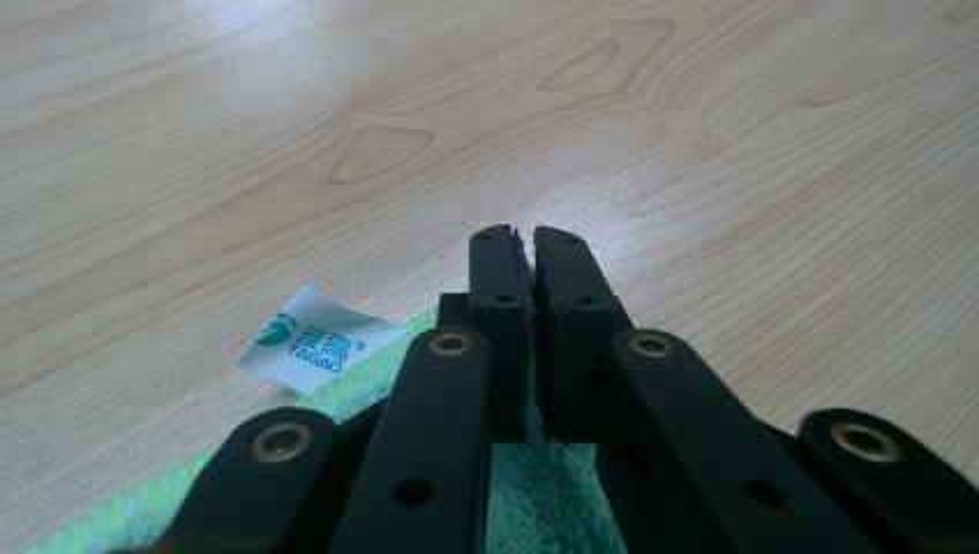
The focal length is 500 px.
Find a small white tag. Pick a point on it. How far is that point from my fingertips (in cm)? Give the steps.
Where the fingertips would meet: pixel (511, 255), depth ≈ 10.8 cm
Small white tag: pixel (317, 338), depth ≈ 9.5 cm
Forward = object depth − fingertip depth = 9.5 − 10.8 = -1.3 cm
Right of the fingertips ≈ -3.7 cm
Down from the fingertips ≈ 1.6 cm
Distance = √(forward² + right² + down²) = √((-1.3)² + (-3.7)² + 1.6²) = 4.2 cm
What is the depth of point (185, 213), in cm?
12.1
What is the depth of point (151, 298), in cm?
11.2
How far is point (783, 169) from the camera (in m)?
0.153
